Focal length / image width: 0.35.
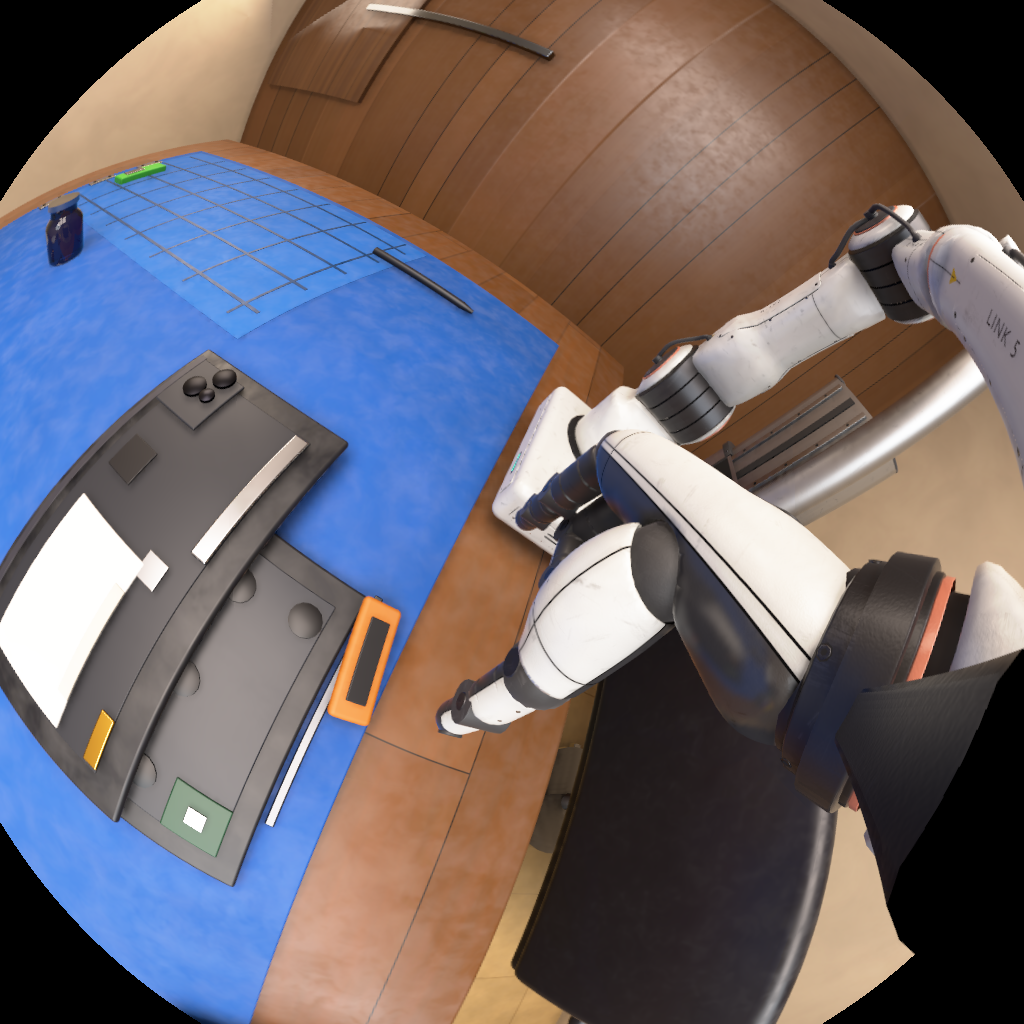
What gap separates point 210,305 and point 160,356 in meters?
0.138

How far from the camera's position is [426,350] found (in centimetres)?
60.1

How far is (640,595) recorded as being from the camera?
0.319 ft

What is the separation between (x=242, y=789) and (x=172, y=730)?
0.082 m

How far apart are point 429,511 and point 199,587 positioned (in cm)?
29.2

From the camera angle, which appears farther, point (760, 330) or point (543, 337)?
point (543, 337)

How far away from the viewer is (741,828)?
0.304 metres

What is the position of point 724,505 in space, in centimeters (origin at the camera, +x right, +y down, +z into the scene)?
(5.8, -0.2, 8.6)

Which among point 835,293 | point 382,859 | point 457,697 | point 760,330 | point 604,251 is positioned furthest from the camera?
point 604,251

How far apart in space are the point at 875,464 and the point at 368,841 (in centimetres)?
66.2

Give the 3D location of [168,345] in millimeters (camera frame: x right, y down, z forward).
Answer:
(-494, -240, 310)

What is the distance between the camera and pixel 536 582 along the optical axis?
515 millimetres

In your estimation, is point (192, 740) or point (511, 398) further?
point (511, 398)

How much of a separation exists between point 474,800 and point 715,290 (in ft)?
5.419

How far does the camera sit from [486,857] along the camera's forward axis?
11.07 inches

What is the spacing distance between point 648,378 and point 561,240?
1.119 m

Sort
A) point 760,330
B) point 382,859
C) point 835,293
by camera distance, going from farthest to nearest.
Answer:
1. point 760,330
2. point 382,859
3. point 835,293

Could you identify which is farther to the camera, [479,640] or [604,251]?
[604,251]

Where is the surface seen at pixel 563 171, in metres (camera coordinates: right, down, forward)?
(0.192, -1.273, 0.912)

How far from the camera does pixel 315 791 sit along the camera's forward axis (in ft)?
0.766

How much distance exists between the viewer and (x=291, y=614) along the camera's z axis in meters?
0.292

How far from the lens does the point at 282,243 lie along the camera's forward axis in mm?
516

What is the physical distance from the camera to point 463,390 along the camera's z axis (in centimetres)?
60.5
